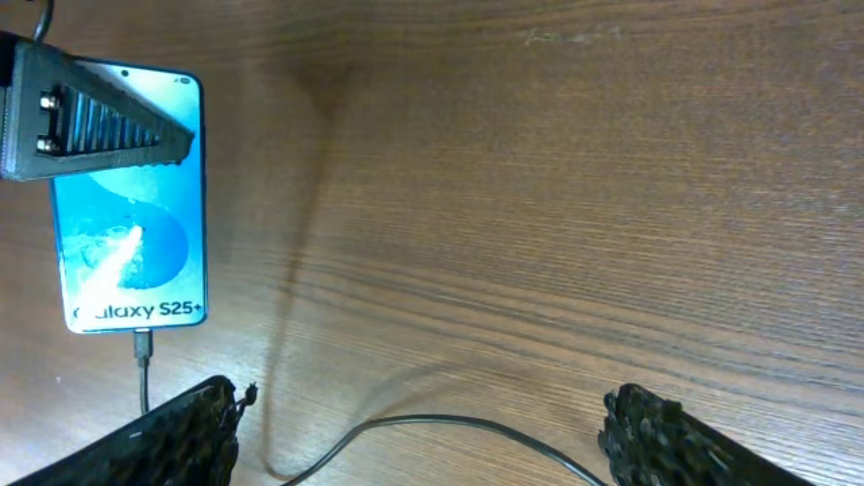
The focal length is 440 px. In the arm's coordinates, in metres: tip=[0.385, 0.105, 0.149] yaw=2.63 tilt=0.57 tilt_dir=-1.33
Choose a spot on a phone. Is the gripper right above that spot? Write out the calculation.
Phone: at (130, 227)
Where the gripper would land: (544, 301)
Gap right in the image ≈ -0.228 m
Gap up in the image ≈ 0.038 m
Image right, in the arm's axes = (cos(yaw), sin(yaw)) = (cos(2.63), sin(2.63)) = (-0.872, 0.490)
Image up, in the arm's axes = (-sin(yaw), cos(yaw)) = (-0.490, -0.872)
Move = gap right × image right + gap up × image up = -0.228 × (-0.872, 0.490) + 0.038 × (-0.490, -0.872) = (0.180, -0.145) m
Target = tip + move = (0.385, 0.105) + (0.180, -0.145) = (0.565, -0.040) m
Length of the move = √(0.180² + (-0.145)²) = 0.231 m
Lined up (within 0.02 m)? 0.231 ≥ 0.02, so no
